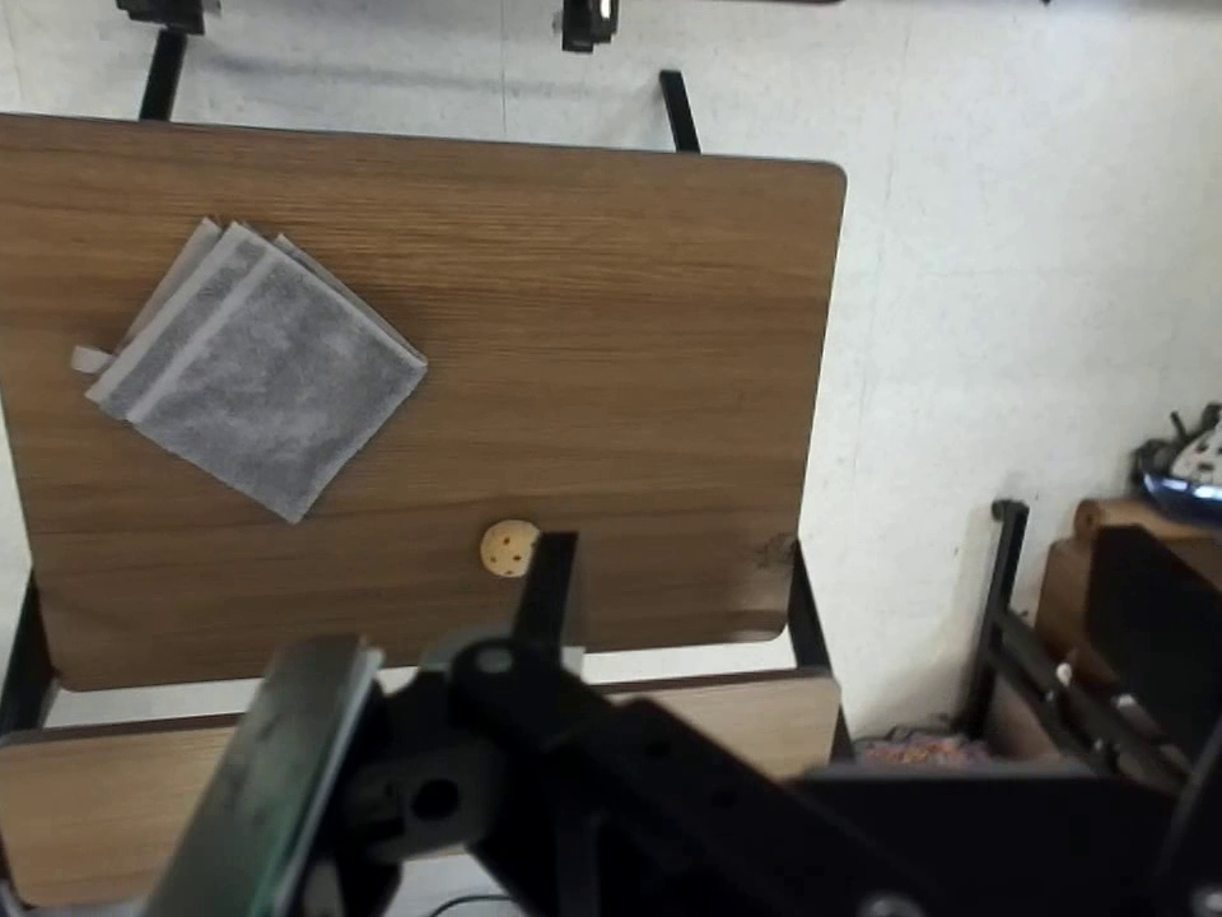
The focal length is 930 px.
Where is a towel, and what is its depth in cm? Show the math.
Location: (269, 375)
Edges: (173, 454), (331, 274)
Size in the image = sqrt((331 - 173)**2 + (454 - 274)**2) = 240 px
Actual size ~ 17.9 cm
Distance from the camera = focal length * actual size / size in the image = 930 * 17.9 / 240 = 69.4 cm
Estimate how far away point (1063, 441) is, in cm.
181.3
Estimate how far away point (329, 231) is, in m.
0.669
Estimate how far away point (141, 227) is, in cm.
64.2
